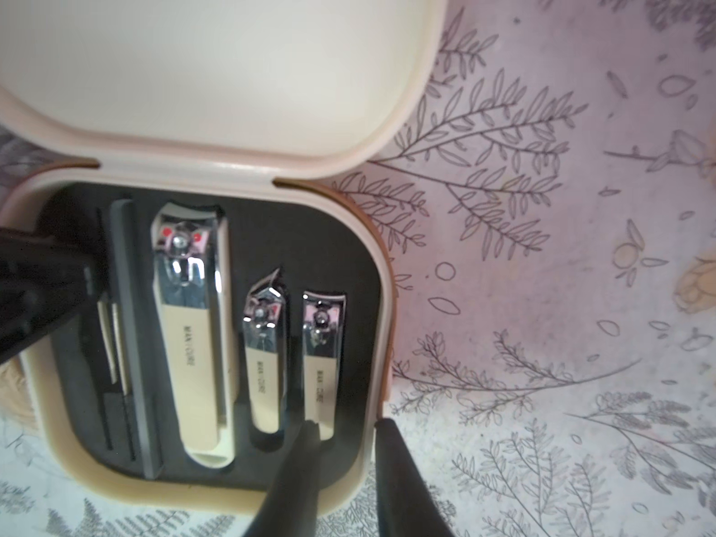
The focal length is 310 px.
- Estimate the distance from the fingertips to the small clipper at pixel (324, 307).
- about 0.041 metres
- Side offset from my fingertips to the nail clipper set case at pixel (230, 341)?
- left by 0.036 metres
- Give the lateral move that would center the gripper on the cream case at pixel (255, 61).
- left by 0.020 metres
- wrist camera vertical offset from the gripper axis to the nail clipper set case at pixel (230, 341)
- up by 0.027 metres
